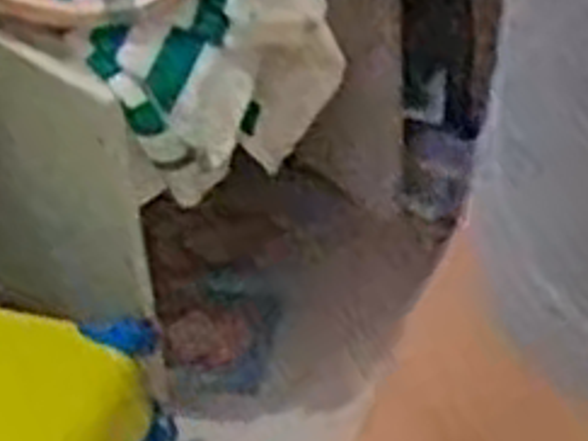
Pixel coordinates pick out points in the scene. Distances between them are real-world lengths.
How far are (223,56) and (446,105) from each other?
52.8 centimetres

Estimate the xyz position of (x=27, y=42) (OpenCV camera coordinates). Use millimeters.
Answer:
(-248, -166, 1476)

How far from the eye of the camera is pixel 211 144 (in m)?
1.466

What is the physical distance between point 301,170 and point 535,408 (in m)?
1.433

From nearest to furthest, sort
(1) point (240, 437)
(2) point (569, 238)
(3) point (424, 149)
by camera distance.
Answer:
1. (2) point (569, 238)
2. (1) point (240, 437)
3. (3) point (424, 149)

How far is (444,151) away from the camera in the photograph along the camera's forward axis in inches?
74.85

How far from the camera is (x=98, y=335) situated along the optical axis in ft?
4.864

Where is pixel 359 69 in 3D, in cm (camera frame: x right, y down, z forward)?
(6.8, -15.9, 166.7)

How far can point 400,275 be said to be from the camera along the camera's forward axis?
1.971 meters

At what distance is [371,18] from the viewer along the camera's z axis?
5.316ft

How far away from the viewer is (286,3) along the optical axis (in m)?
1.455

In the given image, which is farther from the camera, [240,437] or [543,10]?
[240,437]

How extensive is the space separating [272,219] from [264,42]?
41.6cm

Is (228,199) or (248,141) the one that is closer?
(248,141)

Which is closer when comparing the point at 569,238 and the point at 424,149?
the point at 569,238

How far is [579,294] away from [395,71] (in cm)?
147.8

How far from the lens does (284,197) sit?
181.6 centimetres

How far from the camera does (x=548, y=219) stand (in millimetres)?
278

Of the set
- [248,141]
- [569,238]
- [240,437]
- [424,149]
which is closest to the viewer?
[569,238]

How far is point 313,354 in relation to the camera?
1.877 metres

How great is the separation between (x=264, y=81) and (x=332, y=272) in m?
0.503

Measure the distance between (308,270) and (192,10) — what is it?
1.775 ft

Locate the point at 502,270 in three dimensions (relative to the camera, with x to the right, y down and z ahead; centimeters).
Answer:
(3.8, 0.9, 29.1)
